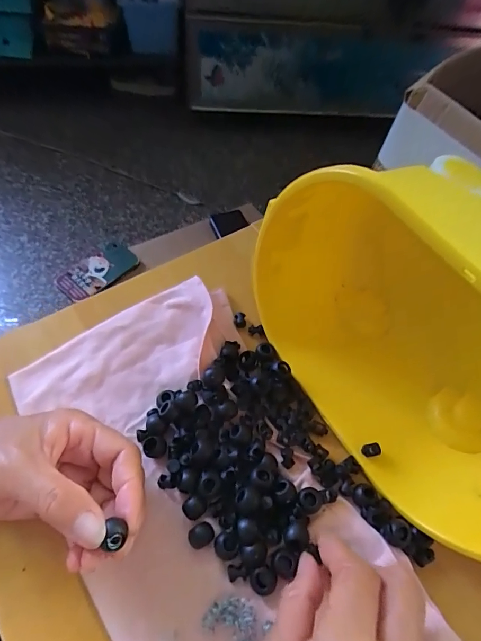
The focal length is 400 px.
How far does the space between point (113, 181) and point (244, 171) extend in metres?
0.409

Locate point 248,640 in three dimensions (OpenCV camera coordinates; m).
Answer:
(0.005, 0.178, 0.223)

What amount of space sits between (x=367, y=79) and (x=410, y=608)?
1.434 metres

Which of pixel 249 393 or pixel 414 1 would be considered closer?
pixel 249 393

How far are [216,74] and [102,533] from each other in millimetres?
1331

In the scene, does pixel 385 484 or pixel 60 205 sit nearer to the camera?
pixel 385 484

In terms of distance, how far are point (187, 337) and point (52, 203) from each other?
1.062 metres

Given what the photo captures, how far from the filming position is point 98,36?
1255 millimetres

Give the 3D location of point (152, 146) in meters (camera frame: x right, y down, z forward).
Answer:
(-0.262, -0.518, 1.194)

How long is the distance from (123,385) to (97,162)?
3.931 ft

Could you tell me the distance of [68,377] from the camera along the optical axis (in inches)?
11.65

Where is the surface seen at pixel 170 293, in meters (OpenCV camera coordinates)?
(-0.059, -0.023, 0.335)

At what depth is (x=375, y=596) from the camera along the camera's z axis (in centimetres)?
18.8

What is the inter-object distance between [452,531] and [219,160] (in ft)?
3.863

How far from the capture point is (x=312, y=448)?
0.277 metres

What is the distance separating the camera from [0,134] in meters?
1.404

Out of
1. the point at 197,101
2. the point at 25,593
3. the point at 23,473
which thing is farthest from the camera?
the point at 197,101

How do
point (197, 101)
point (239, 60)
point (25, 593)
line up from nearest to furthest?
1. point (25, 593)
2. point (239, 60)
3. point (197, 101)

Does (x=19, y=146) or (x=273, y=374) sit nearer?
(x=273, y=374)

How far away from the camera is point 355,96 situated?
132.8 centimetres

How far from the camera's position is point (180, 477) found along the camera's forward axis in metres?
0.258

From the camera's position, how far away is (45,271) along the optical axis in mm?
1040

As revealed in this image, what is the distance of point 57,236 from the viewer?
110.3 cm
